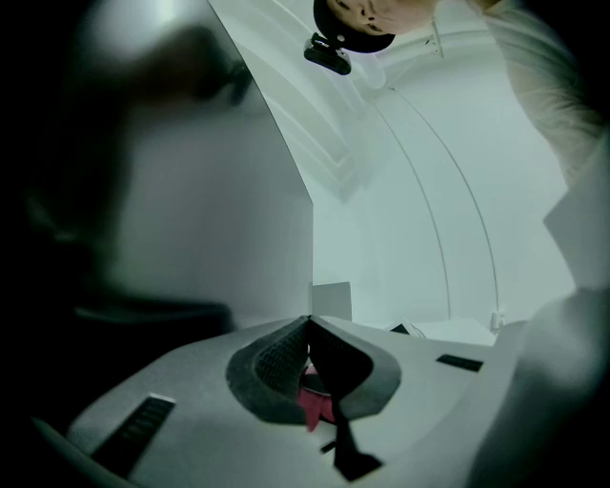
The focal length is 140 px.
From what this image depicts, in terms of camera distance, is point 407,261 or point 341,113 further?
point 341,113

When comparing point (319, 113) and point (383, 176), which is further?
point (383, 176)

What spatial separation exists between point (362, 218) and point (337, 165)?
47.8 centimetres

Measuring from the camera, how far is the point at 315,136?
0.811 metres

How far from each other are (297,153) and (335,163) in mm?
462

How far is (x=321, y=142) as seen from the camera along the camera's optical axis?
2.802 ft

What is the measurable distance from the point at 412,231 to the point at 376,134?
0.842m

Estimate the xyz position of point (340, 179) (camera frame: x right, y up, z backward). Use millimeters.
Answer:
(268, 498, -1027)

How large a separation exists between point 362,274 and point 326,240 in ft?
1.222

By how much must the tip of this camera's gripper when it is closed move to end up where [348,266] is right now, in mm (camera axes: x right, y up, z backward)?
(252, -79, -740)

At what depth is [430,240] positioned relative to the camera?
2.176 feet

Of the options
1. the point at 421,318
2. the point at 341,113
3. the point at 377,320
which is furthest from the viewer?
the point at 341,113

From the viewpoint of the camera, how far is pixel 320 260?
0.637m

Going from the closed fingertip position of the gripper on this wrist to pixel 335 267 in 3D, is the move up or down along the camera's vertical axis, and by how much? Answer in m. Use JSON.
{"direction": "down", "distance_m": 0.063}

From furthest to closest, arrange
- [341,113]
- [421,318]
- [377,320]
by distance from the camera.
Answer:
[341,113], [377,320], [421,318]

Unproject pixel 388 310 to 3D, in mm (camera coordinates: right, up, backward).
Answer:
(493, -392, -747)

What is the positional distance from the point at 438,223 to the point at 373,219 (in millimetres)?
401

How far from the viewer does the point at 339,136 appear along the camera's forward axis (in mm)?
871

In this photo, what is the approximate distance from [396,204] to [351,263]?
0.483 m

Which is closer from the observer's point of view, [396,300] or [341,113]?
[396,300]

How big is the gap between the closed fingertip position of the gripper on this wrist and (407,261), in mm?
852

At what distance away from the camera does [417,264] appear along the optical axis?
690mm

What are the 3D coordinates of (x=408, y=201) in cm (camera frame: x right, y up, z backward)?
(64.0, 27.0, -76.6)

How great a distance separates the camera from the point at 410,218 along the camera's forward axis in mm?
751

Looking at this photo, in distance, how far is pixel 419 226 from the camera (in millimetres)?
711

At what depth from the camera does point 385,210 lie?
2.787 ft
